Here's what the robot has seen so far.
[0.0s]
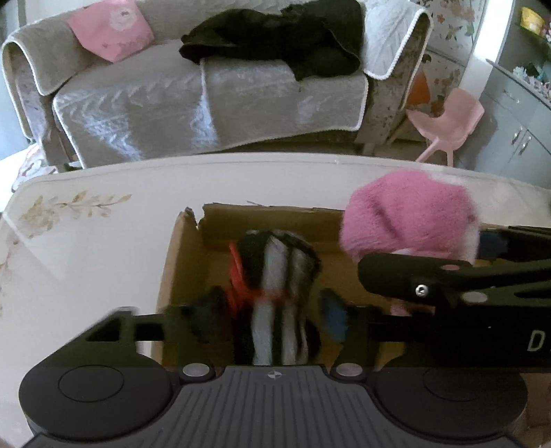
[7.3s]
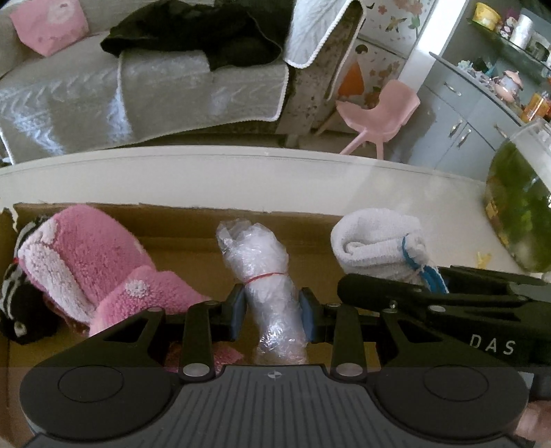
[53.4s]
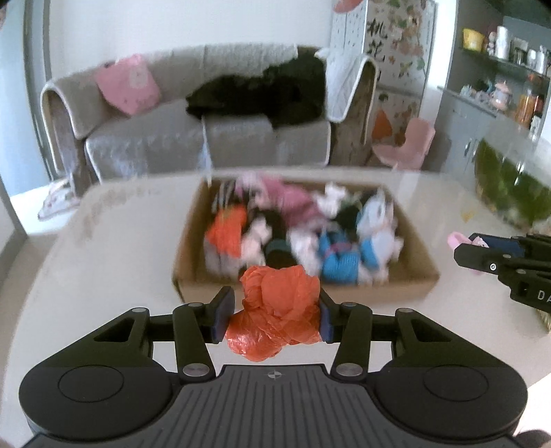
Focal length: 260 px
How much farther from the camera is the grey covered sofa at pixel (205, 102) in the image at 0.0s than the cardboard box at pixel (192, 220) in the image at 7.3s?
603 mm.

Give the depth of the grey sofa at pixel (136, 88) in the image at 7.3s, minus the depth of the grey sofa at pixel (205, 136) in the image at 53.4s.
-409 mm.

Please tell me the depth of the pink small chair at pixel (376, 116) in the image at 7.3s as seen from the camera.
Approximately 1151 mm.

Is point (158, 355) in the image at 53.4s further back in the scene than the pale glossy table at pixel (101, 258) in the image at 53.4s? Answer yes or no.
No.

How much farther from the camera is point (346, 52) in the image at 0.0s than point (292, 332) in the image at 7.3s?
628 mm.

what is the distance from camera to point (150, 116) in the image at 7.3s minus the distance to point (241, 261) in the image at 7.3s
Approximately 624 mm.

